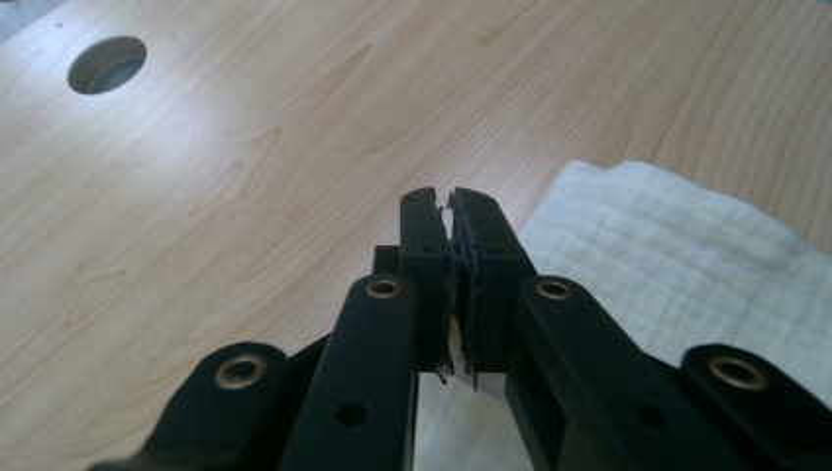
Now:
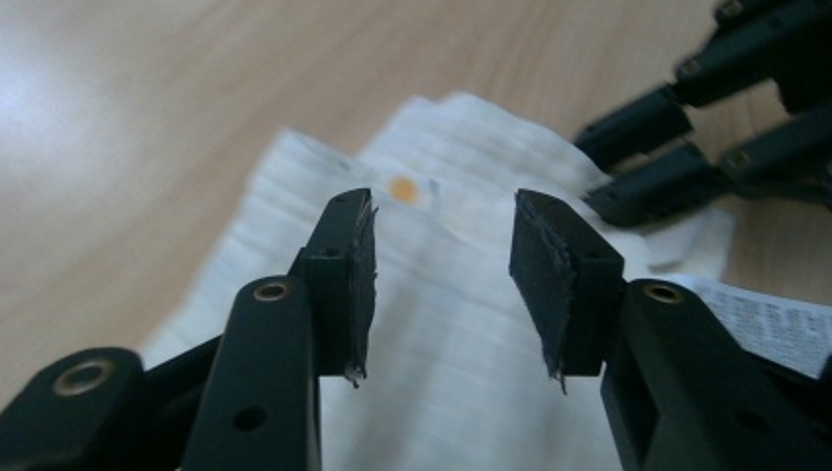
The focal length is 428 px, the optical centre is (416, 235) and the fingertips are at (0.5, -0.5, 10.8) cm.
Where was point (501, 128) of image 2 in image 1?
[686, 200]
